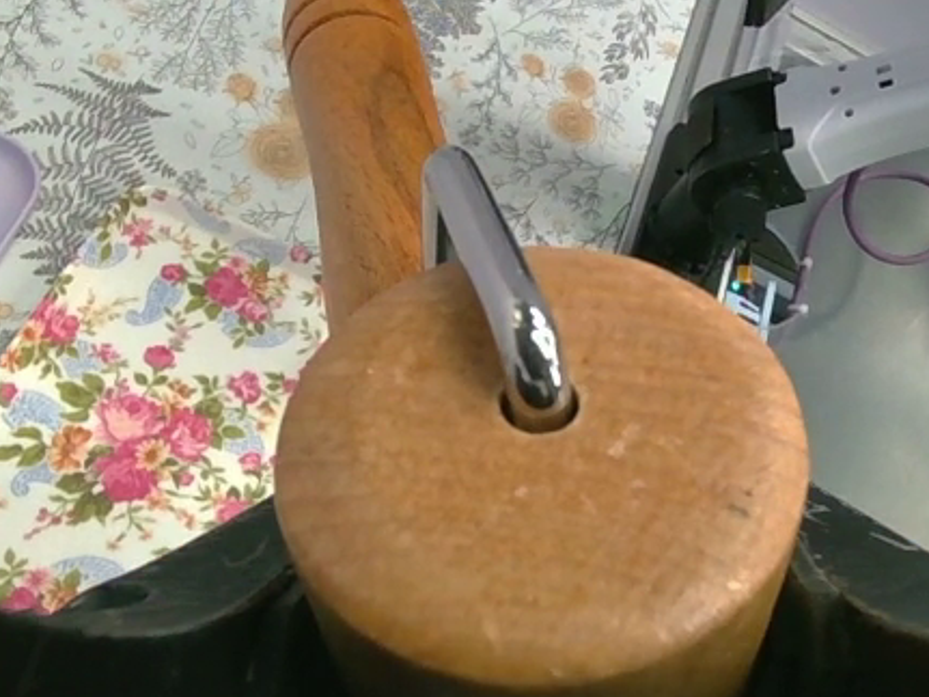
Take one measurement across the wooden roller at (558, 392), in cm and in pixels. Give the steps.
Actual size ≈ 3.9 cm
Edges: (299, 388), (795, 396)
Size in the image = sqrt((795 - 299)^2 + (396 - 388)^2) = 496 px
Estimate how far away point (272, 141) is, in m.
0.61
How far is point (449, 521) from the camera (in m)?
0.06
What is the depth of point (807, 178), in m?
0.58
